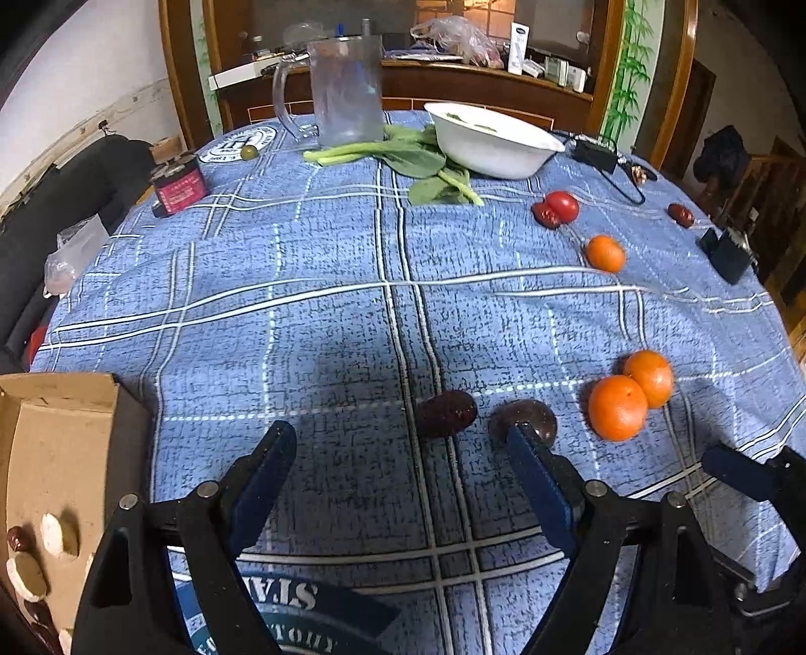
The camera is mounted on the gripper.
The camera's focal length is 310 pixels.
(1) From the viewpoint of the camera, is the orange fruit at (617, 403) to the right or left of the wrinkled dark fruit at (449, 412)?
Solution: Right.
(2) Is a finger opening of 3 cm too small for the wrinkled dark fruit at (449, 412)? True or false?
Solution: False.
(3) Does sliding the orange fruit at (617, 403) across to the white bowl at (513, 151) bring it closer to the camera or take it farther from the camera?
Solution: Farther.
